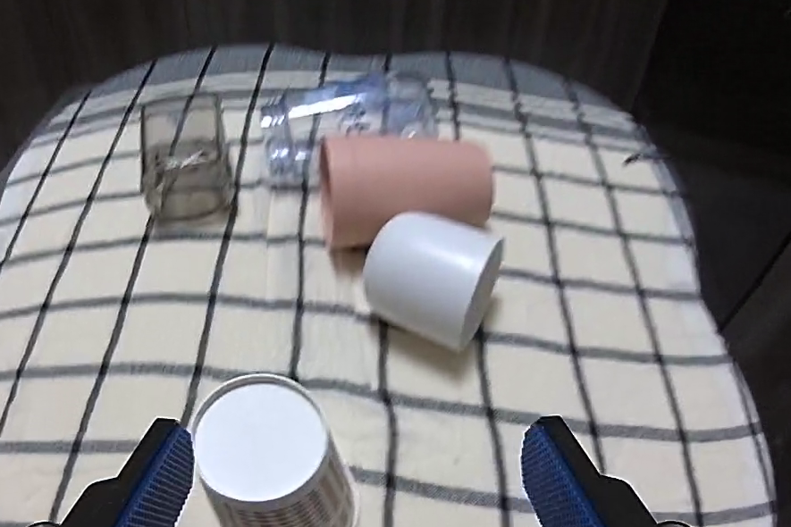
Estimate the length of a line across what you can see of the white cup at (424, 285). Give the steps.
Real size ≈ 6.5 cm
Endpoints: (406, 330), (453, 220)
Size in pixels = √((453 - 406)² + (330 - 220)²) = 120 px
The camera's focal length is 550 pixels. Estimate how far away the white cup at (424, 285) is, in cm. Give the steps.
Depth = focal length · real size / size in pixels = 550 · 6.5 / 120 = 29.8 cm
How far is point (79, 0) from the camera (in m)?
1.038
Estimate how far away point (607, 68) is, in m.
1.016
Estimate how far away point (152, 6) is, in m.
1.054
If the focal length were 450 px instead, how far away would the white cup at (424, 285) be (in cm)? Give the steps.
Depth = focal length · real size / size in pixels = 450 · 6.5 / 120 = 24.4 cm
